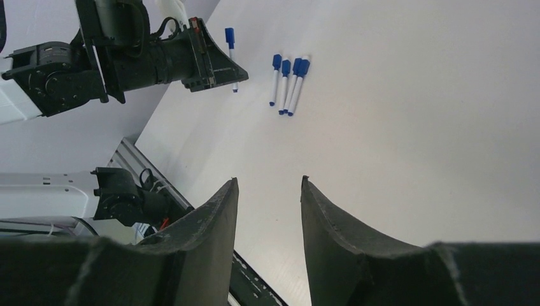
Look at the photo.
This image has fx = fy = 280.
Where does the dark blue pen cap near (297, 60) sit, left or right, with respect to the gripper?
Should be right.
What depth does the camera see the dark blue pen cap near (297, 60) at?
I'd say 49.0 centimeters.
